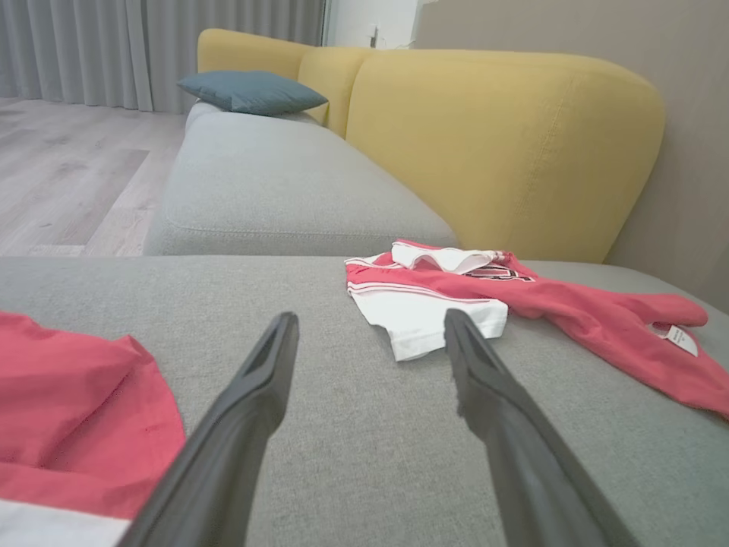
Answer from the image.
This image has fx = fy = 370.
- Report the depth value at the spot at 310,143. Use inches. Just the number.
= 43.1
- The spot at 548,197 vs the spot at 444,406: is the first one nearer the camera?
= nope
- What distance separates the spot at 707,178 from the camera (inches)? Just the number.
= 25.4
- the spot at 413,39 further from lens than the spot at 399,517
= yep
